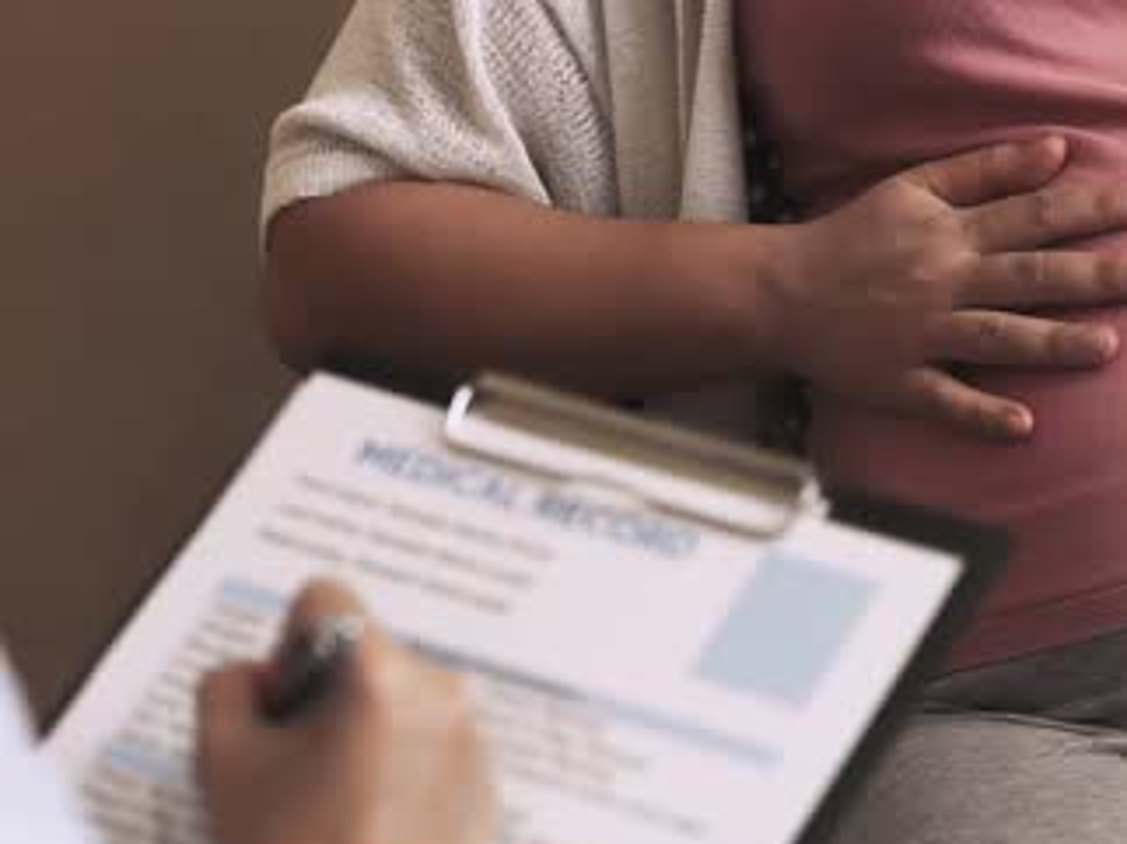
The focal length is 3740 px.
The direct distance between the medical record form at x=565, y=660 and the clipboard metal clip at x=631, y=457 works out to 7.8 cm.
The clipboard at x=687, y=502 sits 115.5 cm from the camera.
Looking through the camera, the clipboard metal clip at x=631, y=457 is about 116.2 cm away.
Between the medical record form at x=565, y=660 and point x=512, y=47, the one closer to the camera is the medical record form at x=565, y=660.
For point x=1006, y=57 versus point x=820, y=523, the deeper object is point x=1006, y=57.
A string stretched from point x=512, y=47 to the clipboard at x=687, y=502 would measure 39.7 cm.
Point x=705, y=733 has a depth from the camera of 110.3 cm.
